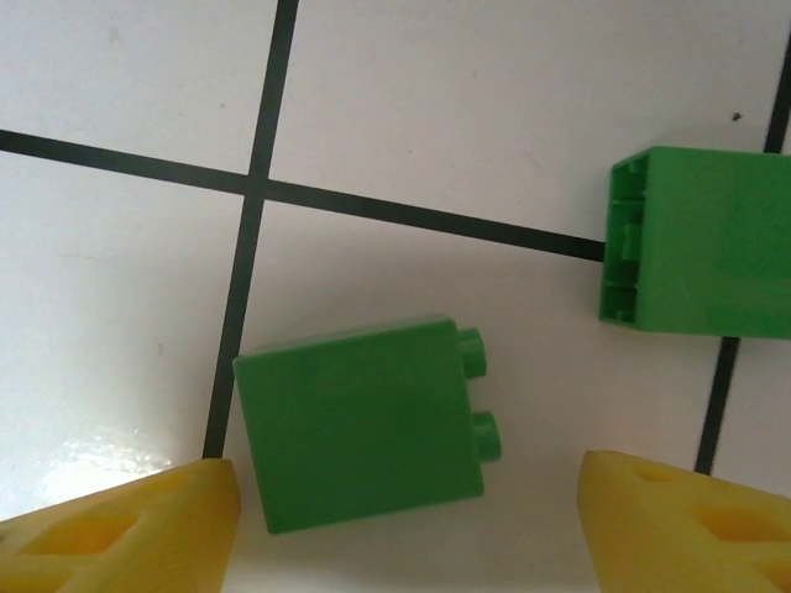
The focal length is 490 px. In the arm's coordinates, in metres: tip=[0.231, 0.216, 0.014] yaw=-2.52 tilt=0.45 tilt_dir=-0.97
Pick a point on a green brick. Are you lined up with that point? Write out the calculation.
Green brick: at (359, 424)
Where the gripper would land: (405, 481)
Offset right in the image ~ -0.007 m
Offset up in the image ~ 0.014 m
Image right, in the arm's axes = (cos(yaw), sin(yaw)) = (cos(-2.52), sin(-2.52)) = (-0.813, -0.582)
Image up, in the arm's axes = (-sin(yaw), cos(yaw)) = (0.582, -0.813)
Move = offset right * image right + offset up * image up = -0.007 * (-0.813, -0.582) + 0.014 * (0.582, -0.813) = (0.014, -0.007) m
Target = tip + move = (0.231, 0.216) + (0.014, -0.007) = (0.245, 0.209) m
Length of the move = sqrt(0.014**2 + (-0.007)**2) = 0.016 m
Lined up (within 0.02 m)? 0.016 < 0.02, so yes
